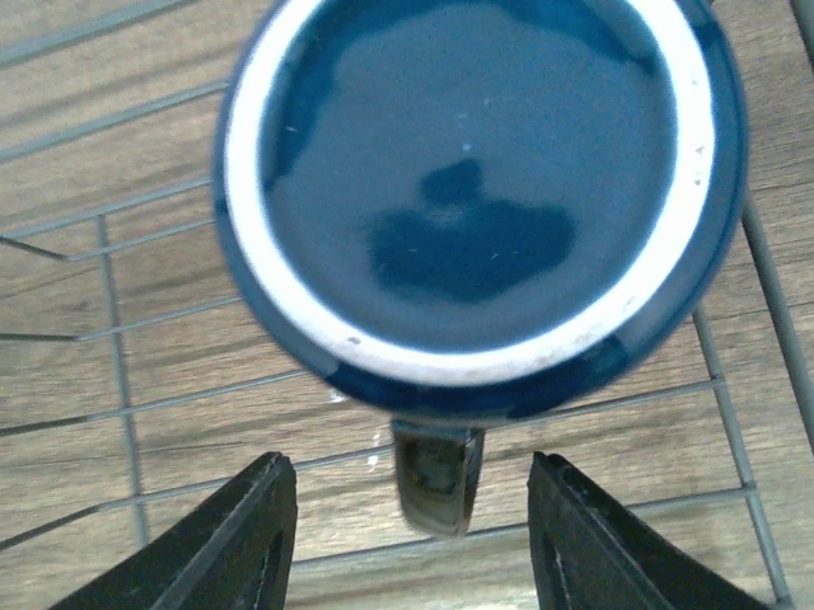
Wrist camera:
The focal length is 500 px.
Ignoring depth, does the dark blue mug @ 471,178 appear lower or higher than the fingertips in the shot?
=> higher
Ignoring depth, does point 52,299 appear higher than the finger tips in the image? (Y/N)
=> Y
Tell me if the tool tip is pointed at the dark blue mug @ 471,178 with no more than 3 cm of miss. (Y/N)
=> N
